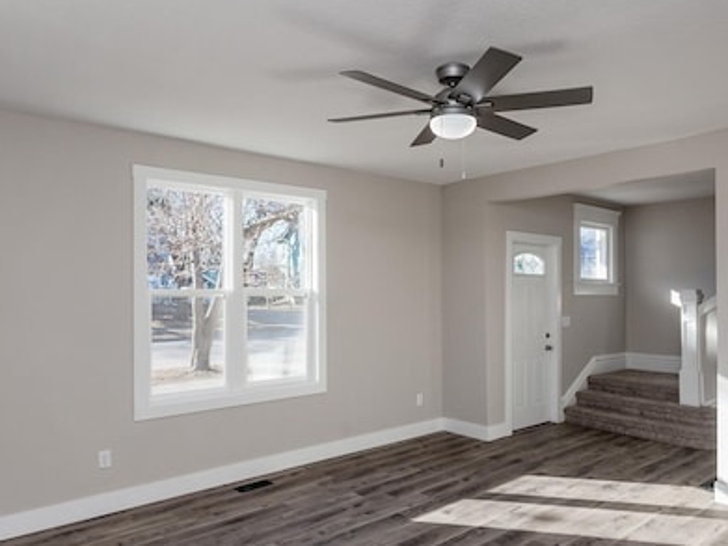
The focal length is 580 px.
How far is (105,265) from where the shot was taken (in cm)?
418

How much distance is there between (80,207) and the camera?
411 centimetres

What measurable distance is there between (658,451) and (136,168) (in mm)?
5087

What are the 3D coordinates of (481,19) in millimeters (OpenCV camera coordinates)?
(504, -1068, 2487)

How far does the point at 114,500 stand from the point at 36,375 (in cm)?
103

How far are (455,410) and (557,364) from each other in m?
1.37

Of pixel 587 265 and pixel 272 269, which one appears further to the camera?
pixel 587 265

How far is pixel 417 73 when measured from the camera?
3116 mm

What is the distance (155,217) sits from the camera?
451 centimetres

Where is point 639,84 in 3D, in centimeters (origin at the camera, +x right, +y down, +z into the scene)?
(155, -105, 320)

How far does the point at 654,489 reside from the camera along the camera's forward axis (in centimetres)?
419

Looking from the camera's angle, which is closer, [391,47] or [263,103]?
[391,47]

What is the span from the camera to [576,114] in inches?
146

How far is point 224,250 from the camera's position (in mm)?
4795

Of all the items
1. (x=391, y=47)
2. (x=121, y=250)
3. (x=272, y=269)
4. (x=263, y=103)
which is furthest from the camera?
(x=272, y=269)

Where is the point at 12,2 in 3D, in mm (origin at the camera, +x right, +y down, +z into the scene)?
(-1394, -1069, 2475)

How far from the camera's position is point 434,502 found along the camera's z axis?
4.07 meters

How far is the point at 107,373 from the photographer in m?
4.14

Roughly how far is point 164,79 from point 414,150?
203cm

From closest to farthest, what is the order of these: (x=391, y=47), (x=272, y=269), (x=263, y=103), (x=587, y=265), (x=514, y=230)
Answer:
(x=391, y=47), (x=263, y=103), (x=272, y=269), (x=514, y=230), (x=587, y=265)

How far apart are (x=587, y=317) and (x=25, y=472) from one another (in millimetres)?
5925

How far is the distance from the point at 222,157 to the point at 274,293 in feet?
3.90

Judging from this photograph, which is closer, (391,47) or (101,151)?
(391,47)
